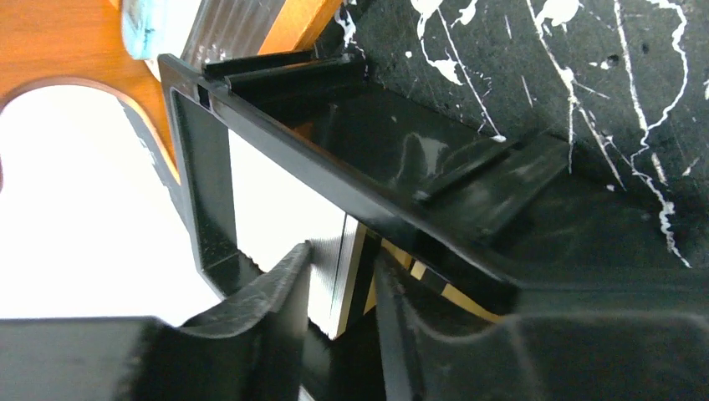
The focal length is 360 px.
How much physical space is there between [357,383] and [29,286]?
433 mm

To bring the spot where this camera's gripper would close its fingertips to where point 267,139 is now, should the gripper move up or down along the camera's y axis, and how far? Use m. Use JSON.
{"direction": "up", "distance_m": 0.037}

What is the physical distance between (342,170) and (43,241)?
0.475m

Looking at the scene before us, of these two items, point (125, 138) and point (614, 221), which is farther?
point (125, 138)

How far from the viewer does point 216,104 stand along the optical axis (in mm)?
119

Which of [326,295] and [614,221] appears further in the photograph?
[326,295]

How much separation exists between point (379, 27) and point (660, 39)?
0.095 meters

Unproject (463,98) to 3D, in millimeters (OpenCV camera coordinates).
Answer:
(44, -40, 137)

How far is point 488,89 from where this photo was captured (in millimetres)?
129

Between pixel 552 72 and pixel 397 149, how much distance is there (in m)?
0.054

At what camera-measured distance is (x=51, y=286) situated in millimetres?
404

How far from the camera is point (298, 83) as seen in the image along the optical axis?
0.138 metres

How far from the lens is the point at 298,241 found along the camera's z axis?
0.483 feet

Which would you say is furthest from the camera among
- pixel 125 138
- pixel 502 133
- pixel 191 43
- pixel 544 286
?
pixel 125 138

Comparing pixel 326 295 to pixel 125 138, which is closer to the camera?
pixel 326 295

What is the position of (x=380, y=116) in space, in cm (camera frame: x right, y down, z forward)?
(1.2, -3.3, 13.6)

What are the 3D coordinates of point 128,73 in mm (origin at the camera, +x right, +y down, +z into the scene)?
(-171, -101, 278)

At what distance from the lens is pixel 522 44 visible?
0.381 ft

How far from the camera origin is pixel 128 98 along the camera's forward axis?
0.904ft

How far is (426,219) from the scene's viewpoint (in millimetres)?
83

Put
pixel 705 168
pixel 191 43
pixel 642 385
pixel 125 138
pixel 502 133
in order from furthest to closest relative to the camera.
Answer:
pixel 125 138 → pixel 191 43 → pixel 502 133 → pixel 705 168 → pixel 642 385

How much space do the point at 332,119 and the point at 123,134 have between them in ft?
1.539

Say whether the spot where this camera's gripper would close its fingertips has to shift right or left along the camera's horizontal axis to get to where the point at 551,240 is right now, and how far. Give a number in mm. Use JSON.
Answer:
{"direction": "right", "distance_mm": 54}

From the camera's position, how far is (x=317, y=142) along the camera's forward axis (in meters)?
0.115

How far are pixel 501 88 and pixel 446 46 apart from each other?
2.6cm

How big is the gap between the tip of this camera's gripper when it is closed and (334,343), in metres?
0.044

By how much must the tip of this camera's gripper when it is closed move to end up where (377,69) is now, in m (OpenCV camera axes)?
(0.015, -0.077, 0.011)
